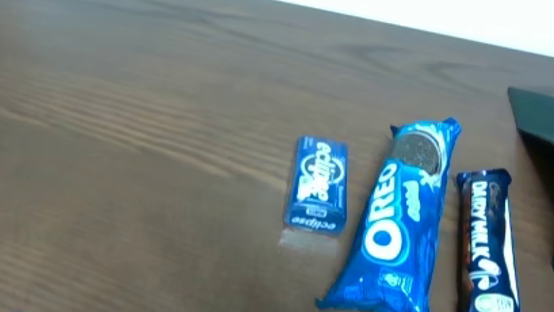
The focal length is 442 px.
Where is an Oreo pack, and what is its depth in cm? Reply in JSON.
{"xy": [398, 222], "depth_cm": 25.9}
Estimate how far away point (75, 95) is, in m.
0.40
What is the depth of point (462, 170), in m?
0.36
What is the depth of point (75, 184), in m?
0.32
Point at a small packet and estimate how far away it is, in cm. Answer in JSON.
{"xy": [316, 183], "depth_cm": 30.2}
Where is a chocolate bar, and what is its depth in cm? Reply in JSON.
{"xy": [489, 254], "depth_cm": 26.5}
